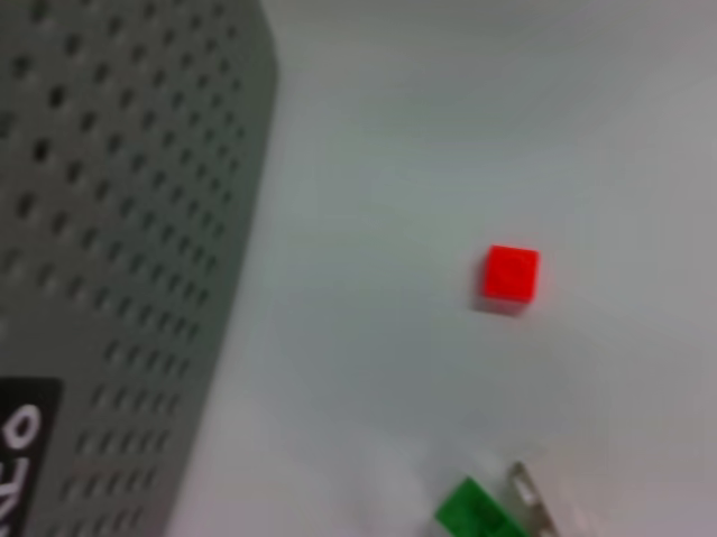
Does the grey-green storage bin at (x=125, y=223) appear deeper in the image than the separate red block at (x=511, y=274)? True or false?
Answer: False.
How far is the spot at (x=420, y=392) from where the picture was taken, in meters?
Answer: About 0.221 meters.
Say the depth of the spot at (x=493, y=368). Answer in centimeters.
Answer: About 22.0 centimeters.
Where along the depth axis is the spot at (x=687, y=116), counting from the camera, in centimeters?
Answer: About 22.9 centimeters.
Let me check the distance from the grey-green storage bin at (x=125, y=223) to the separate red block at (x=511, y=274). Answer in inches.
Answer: About 4.7 inches.
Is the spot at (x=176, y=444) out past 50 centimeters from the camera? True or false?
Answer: False.
